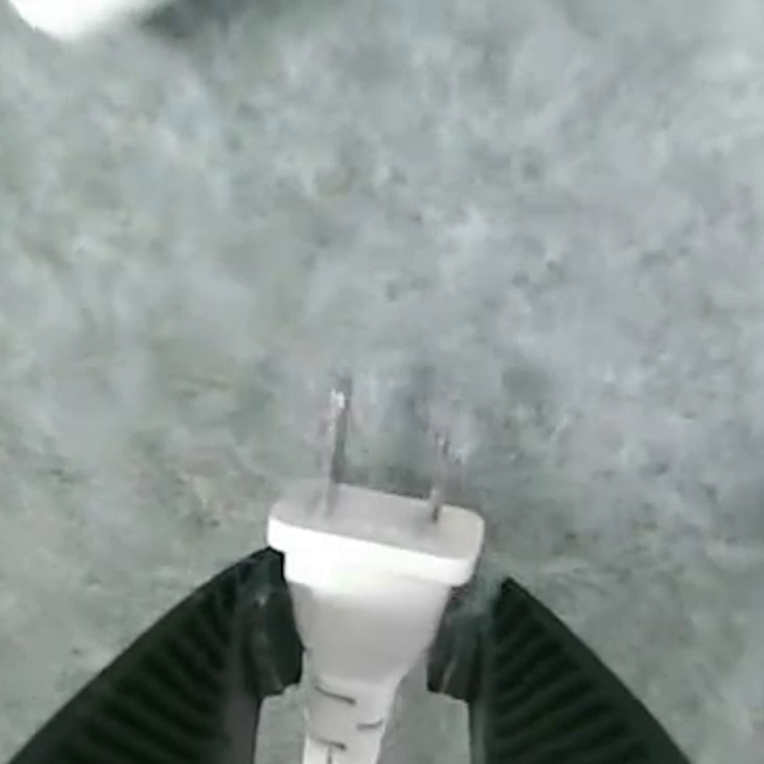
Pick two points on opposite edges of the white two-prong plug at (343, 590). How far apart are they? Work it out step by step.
Actual span ≈ 2.0 cm
Edges: (283, 562), (433, 634)
Apparent span = √((433 - 283)² + (634 - 562)²) = 166 px
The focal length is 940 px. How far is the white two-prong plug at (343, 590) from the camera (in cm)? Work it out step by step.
Distance = focal length · actual span / apparent span = 940 · 2.0 / 166 = 11.3 cm
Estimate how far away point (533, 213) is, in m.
0.110
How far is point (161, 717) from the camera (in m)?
0.092
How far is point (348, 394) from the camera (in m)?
0.122
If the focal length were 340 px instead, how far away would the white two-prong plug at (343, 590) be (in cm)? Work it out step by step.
Distance = focal length · actual span / apparent span = 340 · 2.0 / 166 = 4.1 cm
